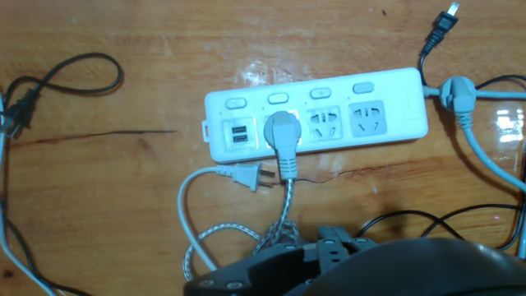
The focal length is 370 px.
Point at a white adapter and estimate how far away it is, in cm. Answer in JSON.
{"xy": [362, 109], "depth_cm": 36.5}
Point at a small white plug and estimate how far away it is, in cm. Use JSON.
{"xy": [245, 173], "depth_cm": 37.7}
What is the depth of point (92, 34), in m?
0.403
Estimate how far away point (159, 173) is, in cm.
39.4
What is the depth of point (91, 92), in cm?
39.3
